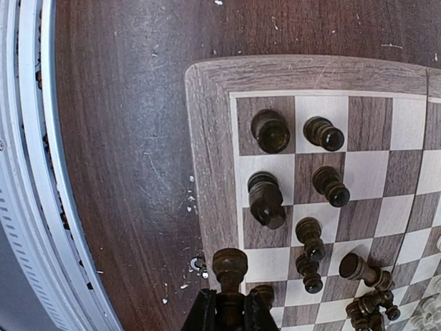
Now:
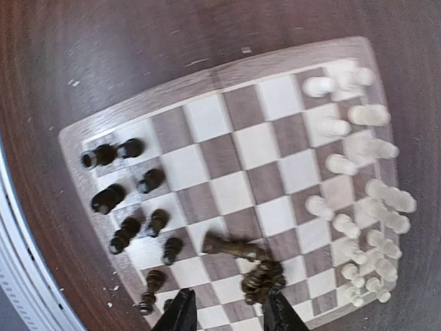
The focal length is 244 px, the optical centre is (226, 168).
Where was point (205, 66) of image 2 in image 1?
[400, 56]
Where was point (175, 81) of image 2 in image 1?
[389, 63]
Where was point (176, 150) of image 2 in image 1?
[366, 152]
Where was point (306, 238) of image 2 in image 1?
[420, 270]
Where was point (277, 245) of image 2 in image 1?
[398, 273]
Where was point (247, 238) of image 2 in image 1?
[382, 263]
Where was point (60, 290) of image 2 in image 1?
[97, 272]
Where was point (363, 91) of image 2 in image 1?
out of view
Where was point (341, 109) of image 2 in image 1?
out of view
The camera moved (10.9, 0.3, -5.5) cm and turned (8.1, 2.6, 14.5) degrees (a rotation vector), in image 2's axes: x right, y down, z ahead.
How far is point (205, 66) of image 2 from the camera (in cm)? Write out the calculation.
Same point in image 1: (400, 56)
Lens distortion: too large to triangulate
Depth by eye ≈ 19.5 cm
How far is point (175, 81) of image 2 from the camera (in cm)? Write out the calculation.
Same point in image 1: (389, 63)
Lens distortion: too large to triangulate
Depth by eye ≈ 17.4 cm
